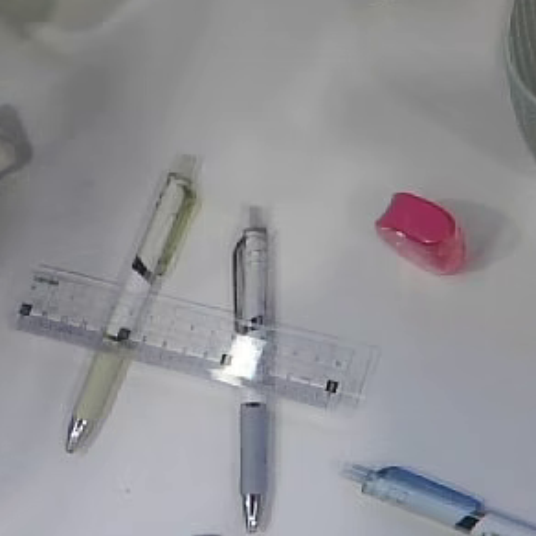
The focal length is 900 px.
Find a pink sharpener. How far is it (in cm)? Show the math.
Pixel: (419, 228)
Edge pixels: (388, 210), (467, 260)
Size in pixels = √((467 − 388)² + (260 − 210)²) = 93 px
Real size ≈ 4.2 cm
Distance from the camera = focal length × real size ÷ size in pixels = 900 × 4.2 ÷ 93 = 40.6 cm
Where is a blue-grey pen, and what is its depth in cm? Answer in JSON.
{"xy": [393, 485], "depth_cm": 37.9}
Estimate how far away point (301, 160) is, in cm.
43.0
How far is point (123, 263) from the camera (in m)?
0.429
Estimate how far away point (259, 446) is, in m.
0.392
